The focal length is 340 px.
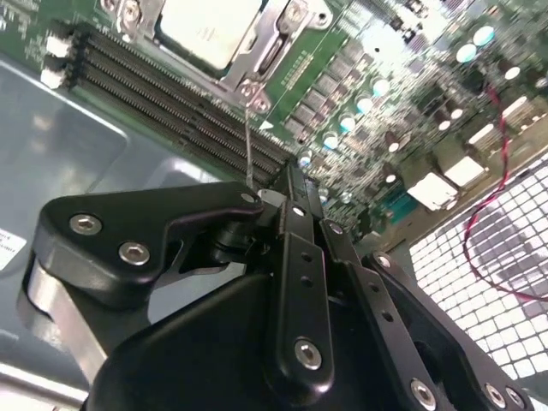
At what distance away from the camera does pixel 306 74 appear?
7.35 inches

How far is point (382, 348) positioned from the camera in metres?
0.073

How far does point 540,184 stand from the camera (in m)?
0.152

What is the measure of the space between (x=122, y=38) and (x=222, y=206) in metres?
0.142

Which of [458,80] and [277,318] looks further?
[458,80]

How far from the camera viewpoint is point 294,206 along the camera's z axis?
12.4 cm

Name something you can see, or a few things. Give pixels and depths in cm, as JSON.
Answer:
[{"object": "thin metal lever", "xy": [249, 163], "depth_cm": 22.0}, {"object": "cpu", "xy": [209, 26], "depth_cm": 17.0}]

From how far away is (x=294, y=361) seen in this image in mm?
61

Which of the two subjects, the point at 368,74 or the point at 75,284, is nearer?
the point at 75,284

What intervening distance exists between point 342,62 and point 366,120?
40mm

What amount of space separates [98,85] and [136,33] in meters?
0.044

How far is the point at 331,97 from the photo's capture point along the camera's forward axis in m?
0.192

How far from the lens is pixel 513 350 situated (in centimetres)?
12.8

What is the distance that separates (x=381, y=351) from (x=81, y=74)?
0.704 ft

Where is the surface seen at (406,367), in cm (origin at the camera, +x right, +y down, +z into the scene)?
(2.8, 3.4, 7.0)

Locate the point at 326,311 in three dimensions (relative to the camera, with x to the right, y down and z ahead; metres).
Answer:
(0.012, 0.025, 0.077)

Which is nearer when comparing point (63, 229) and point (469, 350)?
point (63, 229)

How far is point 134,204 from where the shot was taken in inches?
3.30
